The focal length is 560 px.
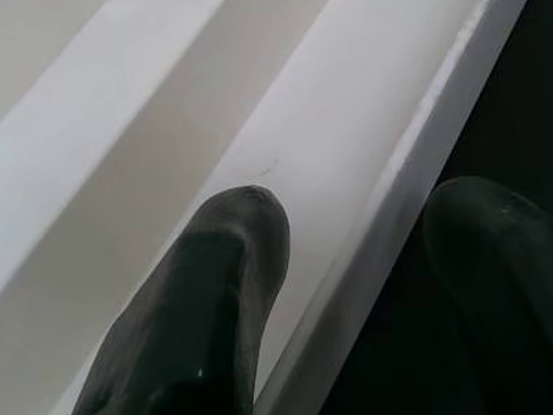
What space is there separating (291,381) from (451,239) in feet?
0.106

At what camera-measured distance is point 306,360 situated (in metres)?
0.089

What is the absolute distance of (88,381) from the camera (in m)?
0.067

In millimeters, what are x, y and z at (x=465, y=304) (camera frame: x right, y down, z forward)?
(27, 14, 79)

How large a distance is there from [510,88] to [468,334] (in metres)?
0.093

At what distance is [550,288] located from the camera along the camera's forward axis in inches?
2.49

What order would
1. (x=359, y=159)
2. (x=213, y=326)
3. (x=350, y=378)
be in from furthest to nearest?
(x=359, y=159), (x=350, y=378), (x=213, y=326)

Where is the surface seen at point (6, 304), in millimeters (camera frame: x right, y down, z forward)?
(-54, 19, 118)

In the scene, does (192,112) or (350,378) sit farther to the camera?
(192,112)

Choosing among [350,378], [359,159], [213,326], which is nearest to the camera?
[213,326]

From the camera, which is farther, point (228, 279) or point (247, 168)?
point (247, 168)

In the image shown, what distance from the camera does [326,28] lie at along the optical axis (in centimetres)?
15.8

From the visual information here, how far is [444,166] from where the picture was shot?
141mm

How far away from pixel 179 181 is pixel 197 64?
0.031 metres

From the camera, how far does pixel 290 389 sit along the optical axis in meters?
0.088

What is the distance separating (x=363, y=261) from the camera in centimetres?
9.7

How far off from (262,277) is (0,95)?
13.1cm

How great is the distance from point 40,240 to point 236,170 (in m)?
0.049

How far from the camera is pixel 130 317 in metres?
0.068

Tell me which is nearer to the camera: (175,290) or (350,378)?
(175,290)

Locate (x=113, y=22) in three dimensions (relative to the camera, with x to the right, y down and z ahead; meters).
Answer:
(-0.052, -0.060, 0.180)

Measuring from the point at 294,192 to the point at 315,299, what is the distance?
0.160 ft

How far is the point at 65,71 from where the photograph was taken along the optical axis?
6.94 inches
